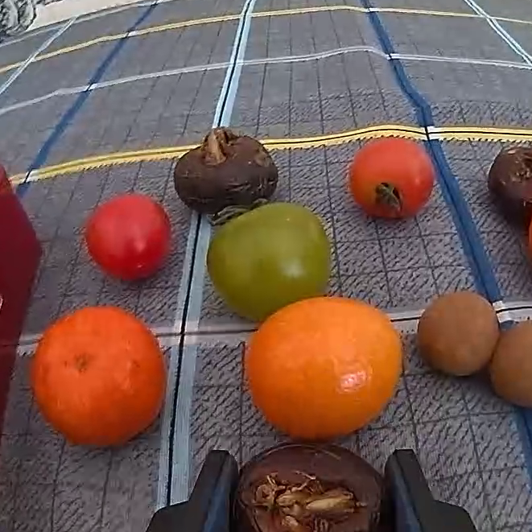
If this shot were printed on clear film and looked at from the back, would the brown fruit @ (460, 323) appear on the left or right of the dark brown mangosteen @ (228, 171)?
=> left
Is the brown fruit @ (460, 323)'s pixel x-coordinate less than half the image width?
=> no
Scanning this photo from top to bottom, which do you reach first, the brown fruit @ (460, 323) or the dark brown mangosteen @ (228, 171)?
=> the dark brown mangosteen
